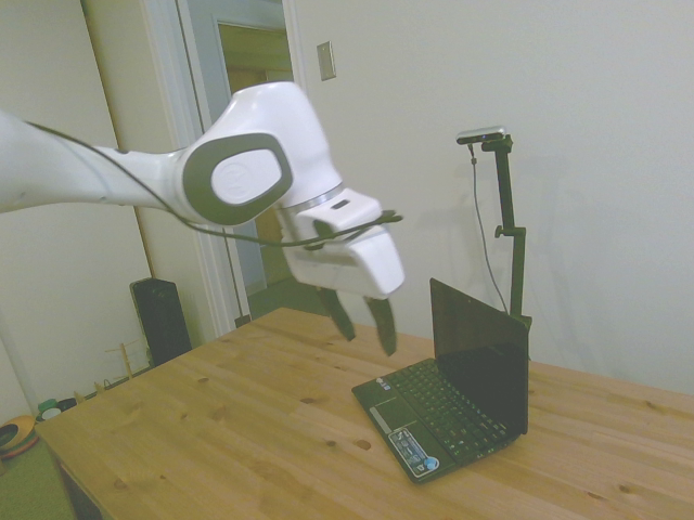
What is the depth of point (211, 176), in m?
0.40
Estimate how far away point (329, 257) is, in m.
0.52
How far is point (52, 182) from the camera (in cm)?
40.9
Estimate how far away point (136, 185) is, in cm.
47.6
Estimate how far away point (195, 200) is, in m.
0.41
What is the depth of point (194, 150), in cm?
40.5
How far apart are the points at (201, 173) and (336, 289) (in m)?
0.26
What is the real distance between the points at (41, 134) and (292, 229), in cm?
25.4
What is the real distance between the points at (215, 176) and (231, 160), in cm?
2.1
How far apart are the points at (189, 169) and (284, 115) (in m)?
0.11
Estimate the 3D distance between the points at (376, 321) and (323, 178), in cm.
18.2
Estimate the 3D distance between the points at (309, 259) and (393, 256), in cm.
13.5
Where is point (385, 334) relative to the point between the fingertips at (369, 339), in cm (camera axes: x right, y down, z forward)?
1.7, -1.7, -5.3
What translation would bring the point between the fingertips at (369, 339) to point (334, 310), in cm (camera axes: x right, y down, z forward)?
-4.8, -3.8, 1.2
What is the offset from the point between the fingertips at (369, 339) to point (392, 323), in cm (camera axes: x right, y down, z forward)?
2.6, -3.0, -4.9
